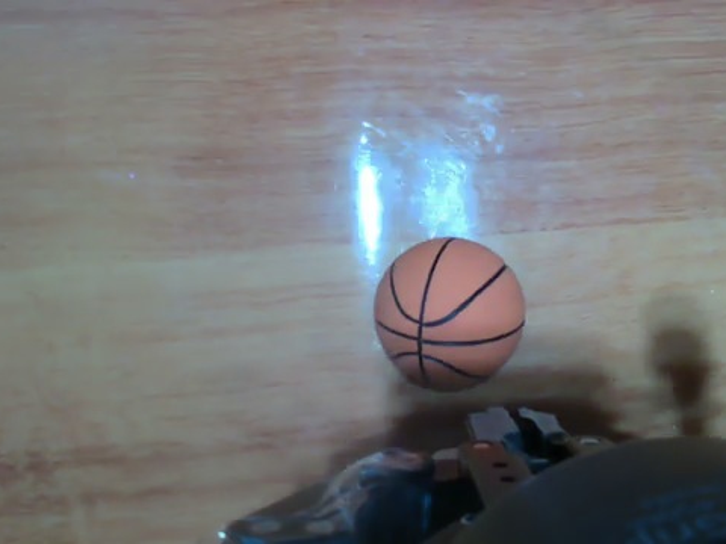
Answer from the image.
Give me the range from the camera to the spot at <342, 135>. [meters]
0.316 m
How far from the camera would you say the spot at <123, 522> is? [meters]
0.314 m
I need to know if the spot at <469, 68> is closer than 0.18 m to the camera.
no
How far into the scene is the spot at <542, 64>, counting from the camera? [meters]
0.312 m
How far from the spot at <525, 92> is the spot at <156, 58>? [meters]
0.171 m
what depth is the spot at <525, 92> at
[meters]
0.312 m
What's the 3D distance the spot at <257, 306> to the spot at <123, 522>? [meters]
0.114 m
